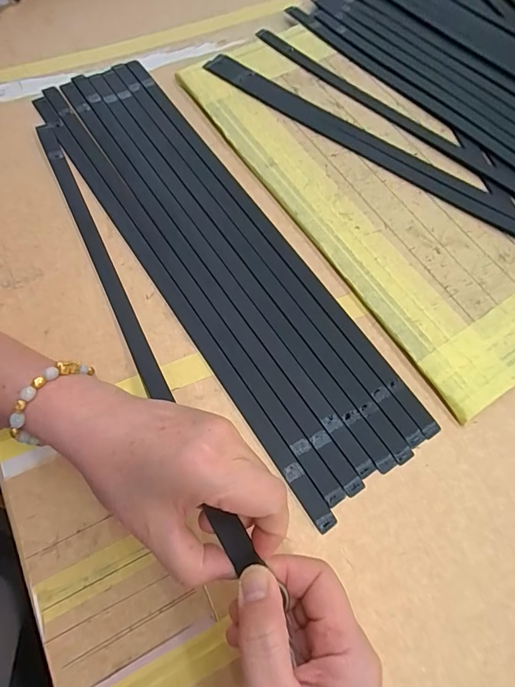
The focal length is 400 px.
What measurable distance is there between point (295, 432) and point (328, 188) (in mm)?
246

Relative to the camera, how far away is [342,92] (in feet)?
1.484

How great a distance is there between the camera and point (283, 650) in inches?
7.22

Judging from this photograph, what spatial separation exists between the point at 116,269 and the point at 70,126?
18.7 cm

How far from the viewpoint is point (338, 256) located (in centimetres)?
37.1

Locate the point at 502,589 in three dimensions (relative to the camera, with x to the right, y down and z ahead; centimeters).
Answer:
(17.4, 17.4, 28.1)

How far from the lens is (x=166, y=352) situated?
1.098ft

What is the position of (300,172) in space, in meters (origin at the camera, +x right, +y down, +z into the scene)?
(0.044, -0.175, 0.405)

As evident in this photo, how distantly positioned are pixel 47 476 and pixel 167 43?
1.641 feet

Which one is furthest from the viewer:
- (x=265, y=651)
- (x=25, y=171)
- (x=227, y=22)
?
(x=227, y=22)

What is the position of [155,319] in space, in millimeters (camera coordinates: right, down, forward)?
(-89, -21, 345)

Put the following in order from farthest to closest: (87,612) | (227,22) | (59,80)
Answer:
(227,22) > (59,80) > (87,612)

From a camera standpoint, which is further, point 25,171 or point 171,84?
point 171,84

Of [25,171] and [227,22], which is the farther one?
[227,22]

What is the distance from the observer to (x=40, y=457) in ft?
0.963

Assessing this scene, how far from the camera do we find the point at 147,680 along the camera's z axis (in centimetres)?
24.8

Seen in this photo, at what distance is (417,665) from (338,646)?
11.6 centimetres

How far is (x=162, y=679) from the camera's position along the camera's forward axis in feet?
0.818

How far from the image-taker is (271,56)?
18.38 inches

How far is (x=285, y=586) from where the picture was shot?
0.712 feet

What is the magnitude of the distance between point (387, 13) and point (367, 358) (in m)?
0.471

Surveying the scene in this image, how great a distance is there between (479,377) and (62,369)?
1.038 feet
